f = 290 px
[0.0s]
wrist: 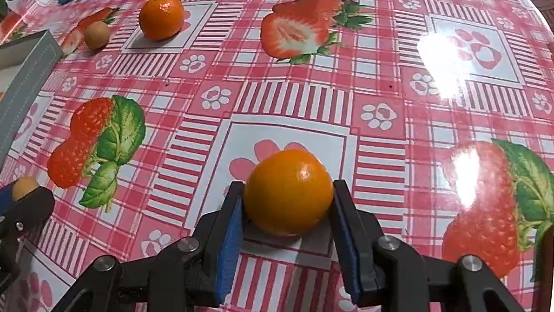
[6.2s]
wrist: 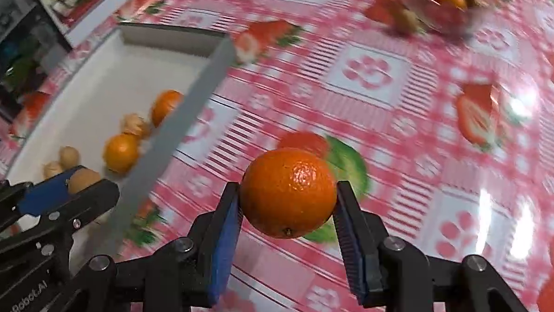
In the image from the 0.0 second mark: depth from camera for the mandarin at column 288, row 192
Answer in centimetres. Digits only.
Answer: 9.7
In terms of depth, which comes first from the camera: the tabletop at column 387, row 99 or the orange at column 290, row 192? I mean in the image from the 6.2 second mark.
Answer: orange
